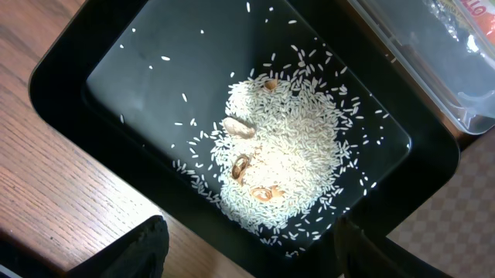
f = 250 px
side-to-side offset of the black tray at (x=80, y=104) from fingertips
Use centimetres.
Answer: 13.4 centimetres left.
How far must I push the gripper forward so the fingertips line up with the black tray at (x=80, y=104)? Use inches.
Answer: 4.7 inches.
